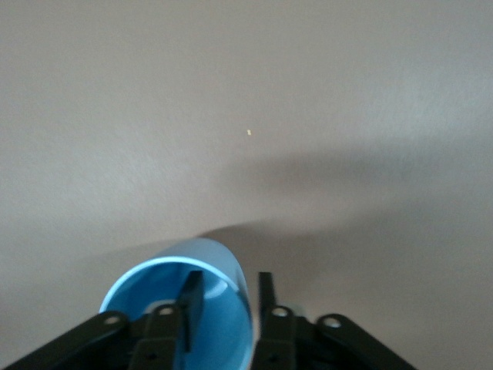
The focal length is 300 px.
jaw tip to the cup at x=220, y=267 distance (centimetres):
2
